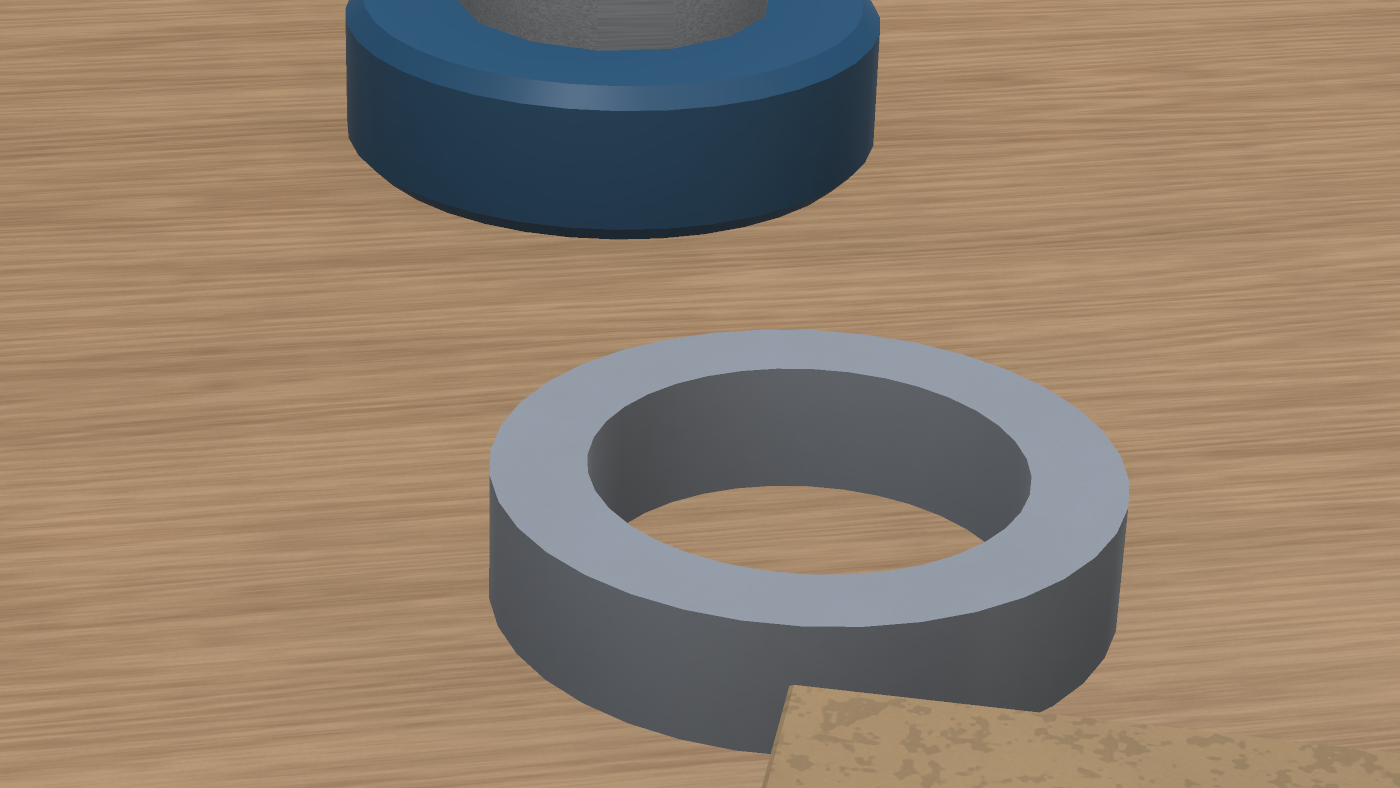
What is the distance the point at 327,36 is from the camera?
2.692 feet

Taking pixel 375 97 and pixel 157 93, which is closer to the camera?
pixel 375 97

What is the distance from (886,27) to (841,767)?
39.3 centimetres

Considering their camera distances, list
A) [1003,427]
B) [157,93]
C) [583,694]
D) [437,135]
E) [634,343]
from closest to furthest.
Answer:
1. [583,694]
2. [1003,427]
3. [634,343]
4. [437,135]
5. [157,93]

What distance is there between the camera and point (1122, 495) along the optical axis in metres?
0.565

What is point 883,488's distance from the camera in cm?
61.2

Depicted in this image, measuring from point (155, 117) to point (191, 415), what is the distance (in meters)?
0.154

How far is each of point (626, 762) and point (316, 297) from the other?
0.607 feet

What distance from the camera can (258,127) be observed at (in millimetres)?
766

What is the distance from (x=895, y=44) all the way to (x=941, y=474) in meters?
0.246

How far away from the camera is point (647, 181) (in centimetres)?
70.6

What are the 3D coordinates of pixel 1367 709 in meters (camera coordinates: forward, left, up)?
(0.552, -0.110, -0.052)

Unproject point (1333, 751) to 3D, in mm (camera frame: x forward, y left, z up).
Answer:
(482, -91, -52)

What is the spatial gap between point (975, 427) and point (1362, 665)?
0.080m

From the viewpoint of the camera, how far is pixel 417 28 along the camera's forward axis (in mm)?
727

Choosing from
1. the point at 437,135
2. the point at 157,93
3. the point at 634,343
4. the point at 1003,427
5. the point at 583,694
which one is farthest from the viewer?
the point at 157,93

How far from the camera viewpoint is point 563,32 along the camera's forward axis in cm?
71.9

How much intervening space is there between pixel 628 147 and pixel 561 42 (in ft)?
0.110

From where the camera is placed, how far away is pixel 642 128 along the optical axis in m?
0.700

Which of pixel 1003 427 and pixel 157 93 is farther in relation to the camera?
pixel 157 93

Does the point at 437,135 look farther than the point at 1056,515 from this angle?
Yes

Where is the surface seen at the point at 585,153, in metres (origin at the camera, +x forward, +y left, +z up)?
(0.702, 0.024, 0.051)

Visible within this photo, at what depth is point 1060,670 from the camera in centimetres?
54.8
